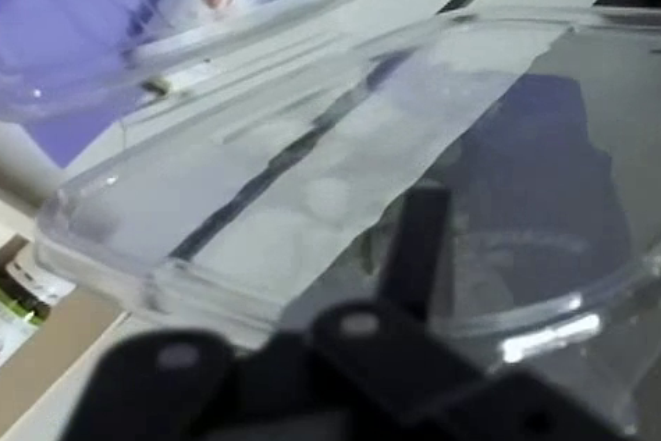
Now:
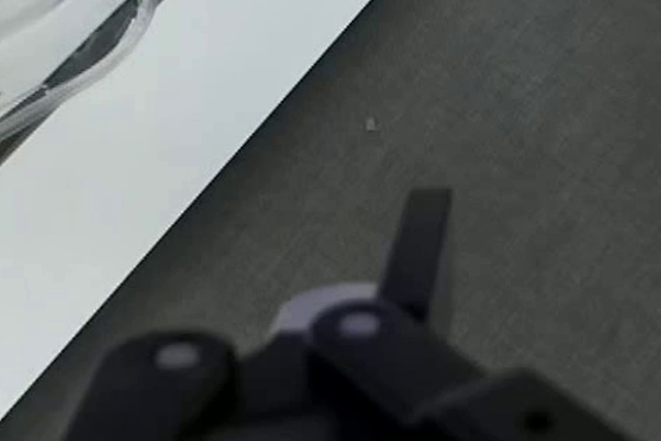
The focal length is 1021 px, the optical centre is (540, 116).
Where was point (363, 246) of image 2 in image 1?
hidden
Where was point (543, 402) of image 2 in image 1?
on the gripper
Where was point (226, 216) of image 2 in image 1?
hidden
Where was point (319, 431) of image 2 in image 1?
on the gripper
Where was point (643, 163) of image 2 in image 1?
out of view
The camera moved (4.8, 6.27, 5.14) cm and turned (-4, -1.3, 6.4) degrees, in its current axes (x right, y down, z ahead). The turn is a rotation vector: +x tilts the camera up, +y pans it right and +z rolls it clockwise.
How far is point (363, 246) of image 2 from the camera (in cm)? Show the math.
Match in image 1: hidden, so can't triangulate
Estimated depth ~ 59.3 cm
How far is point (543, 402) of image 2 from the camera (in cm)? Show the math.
Match in image 1: it moves with the camera, so can't triangulate
Estimated depth ~ 9.5 cm
